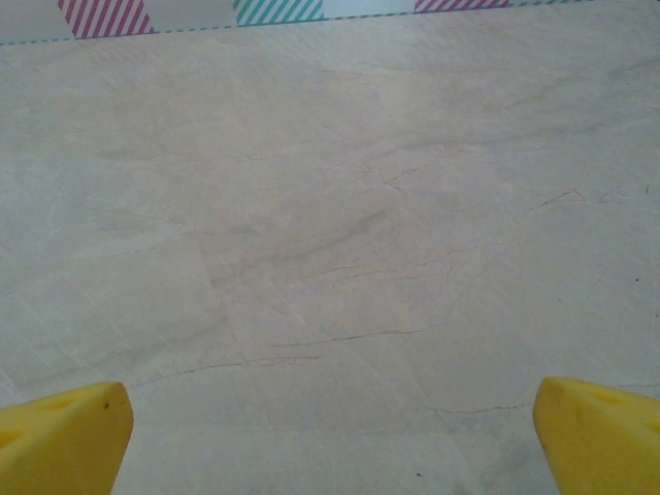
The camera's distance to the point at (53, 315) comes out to 19.0 cm.
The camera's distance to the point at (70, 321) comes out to 18.7 cm.
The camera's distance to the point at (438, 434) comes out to 14.3 cm.
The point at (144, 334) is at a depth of 17.9 cm.
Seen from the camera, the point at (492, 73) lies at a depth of 29.0 cm.
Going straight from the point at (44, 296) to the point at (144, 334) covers 6.2 cm.
